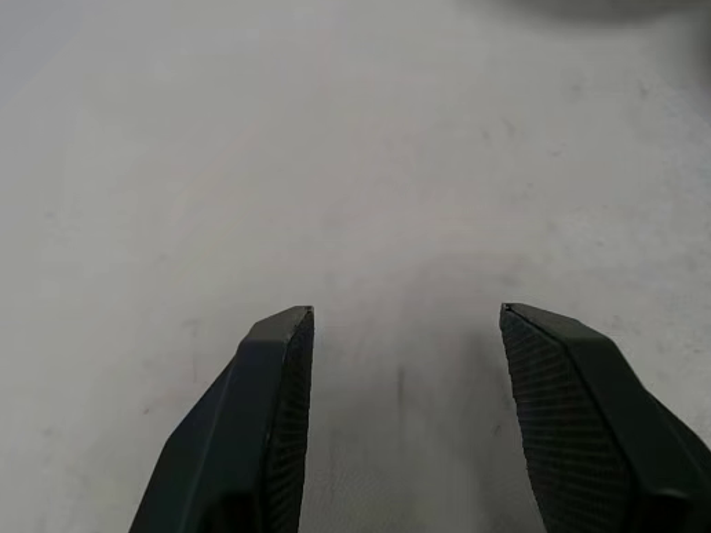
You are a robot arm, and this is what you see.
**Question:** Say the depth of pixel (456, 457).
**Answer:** 4.0 inches.

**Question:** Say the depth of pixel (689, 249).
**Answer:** 4.7 inches.

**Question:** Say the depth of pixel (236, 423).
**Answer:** 2.6 inches.

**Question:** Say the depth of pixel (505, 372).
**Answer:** 4.4 inches.

